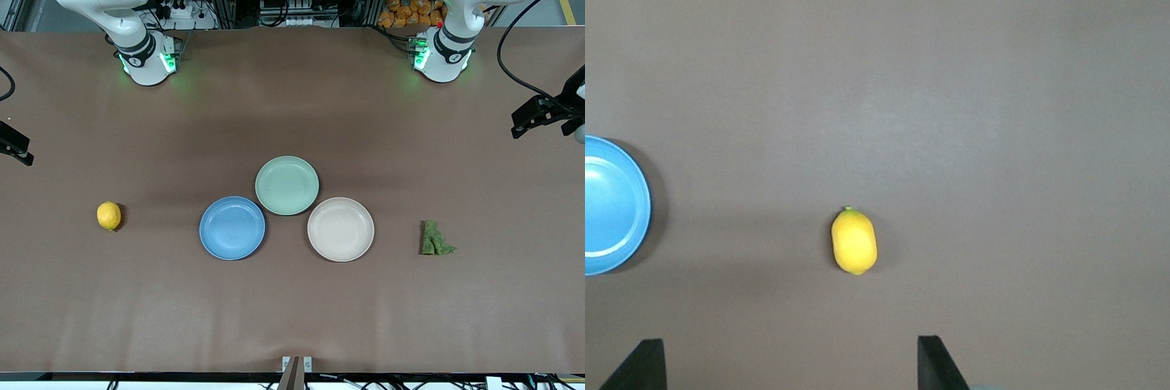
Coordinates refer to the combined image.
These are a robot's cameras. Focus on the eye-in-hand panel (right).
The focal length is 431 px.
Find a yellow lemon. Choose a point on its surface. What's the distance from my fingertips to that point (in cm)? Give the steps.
Where the fingertips would meet: at (792, 342), depth ~ 16.4 cm
Yellow lemon: at (855, 240), depth ~ 56.3 cm
Forward = object depth - fingertip depth = 56.3 - 16.4 = 39.9 cm
Right of the fingertips ~ 5.6 cm
Down from the fingertips ~ 1.1 cm
Total distance = sqrt(forward**2 + right**2 + down**2) = sqrt(39.9**2 + 5.6**2 + 1.1**2) = 40.3 cm
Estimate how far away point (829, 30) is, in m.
0.607
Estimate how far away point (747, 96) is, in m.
0.612
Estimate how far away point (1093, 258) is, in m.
0.614
